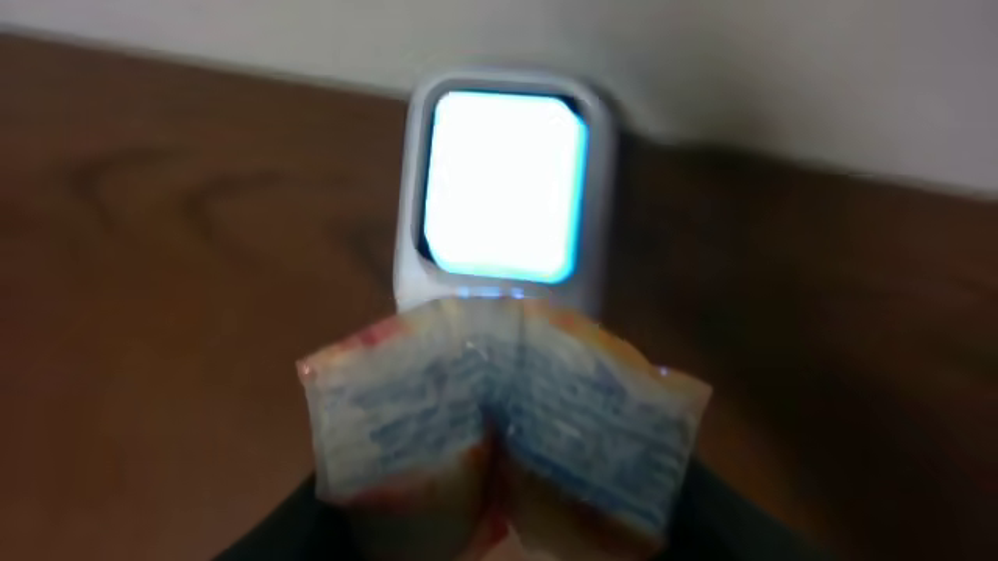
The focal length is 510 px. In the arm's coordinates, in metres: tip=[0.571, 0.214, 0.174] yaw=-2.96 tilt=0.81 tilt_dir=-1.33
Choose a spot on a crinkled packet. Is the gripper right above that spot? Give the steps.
Crinkled packet: at (499, 409)
Where the gripper would land: (493, 464)
Offset right in the image ≈ 0.002 m
Offset up in the image ≈ 0.007 m
Image right, in the arm's axes = (cos(yaw), sin(yaw)) = (cos(-2.96), sin(-2.96)) = (-0.984, -0.181)
Image up, in the arm's axes = (-sin(yaw), cos(yaw)) = (0.181, -0.984)
Move = offset right · image right + offset up · image up = 0.002 · (-0.984, -0.181) + 0.007 · (0.181, -0.984) = (-0.001, -0.007) m
Goal = tip + move = (0.571, 0.214) + (-0.001, -0.007) = (0.570, 0.207) m
Distance to move = √((-0.001)² + (-0.007)²) = 0.007 m
Lined up (within 0.02 m)? 0.007 < 0.02, so yes
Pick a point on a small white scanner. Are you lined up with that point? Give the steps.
Small white scanner: at (502, 186)
Where the gripper would land: (493, 464)
Offset right in the image ≈ -0.003 m
Offset up in the image ≈ 0.115 m
Image right, in the arm's axes = (cos(yaw), sin(yaw)) = (cos(-2.96), sin(-2.96)) = (-0.984, -0.181)
Image up, in the arm's axes = (-sin(yaw), cos(yaw)) = (0.181, -0.984)
Move = offset right · image right + offset up · image up = -0.003 · (-0.984, -0.181) + 0.115 · (0.181, -0.984) = (0.024, -0.113) m
Goal = tip + move = (0.571, 0.214) + (0.024, -0.113) = (0.595, 0.101) m
Distance to move = √(0.024² + (-0.113)²) = 0.116 m
Lined up (within 0.02 m)? 0.116 ≥ 0.02, so no
